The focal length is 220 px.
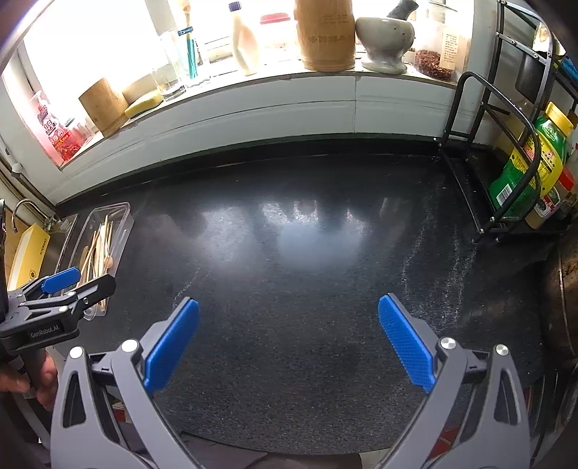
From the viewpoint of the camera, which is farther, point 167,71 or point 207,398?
point 167,71

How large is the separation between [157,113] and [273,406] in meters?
0.541

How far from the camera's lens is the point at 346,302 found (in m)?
0.282

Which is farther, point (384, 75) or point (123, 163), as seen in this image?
point (123, 163)

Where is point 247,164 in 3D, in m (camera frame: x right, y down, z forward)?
(-0.091, -0.152, 0.444)

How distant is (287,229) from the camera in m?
0.350

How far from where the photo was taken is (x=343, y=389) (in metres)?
0.224

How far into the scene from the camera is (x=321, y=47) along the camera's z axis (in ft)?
0.806

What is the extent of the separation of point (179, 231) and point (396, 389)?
17.28 inches

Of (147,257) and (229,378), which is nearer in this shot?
(229,378)

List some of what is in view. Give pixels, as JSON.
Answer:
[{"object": "green bottle", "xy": [523, 162]}, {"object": "white bottle", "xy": [245, 39]}, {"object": "stone mortar", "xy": [384, 39]}, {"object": "black wire rack", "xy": [506, 152]}]

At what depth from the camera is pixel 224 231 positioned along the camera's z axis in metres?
0.366

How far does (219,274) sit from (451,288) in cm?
35.7

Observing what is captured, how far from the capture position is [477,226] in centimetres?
26.7

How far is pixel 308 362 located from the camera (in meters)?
0.249

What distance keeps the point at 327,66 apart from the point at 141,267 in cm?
49.0

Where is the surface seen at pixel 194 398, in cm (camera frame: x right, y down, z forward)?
(-13.8, 23.3, 23.3)

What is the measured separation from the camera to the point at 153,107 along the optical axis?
342 mm
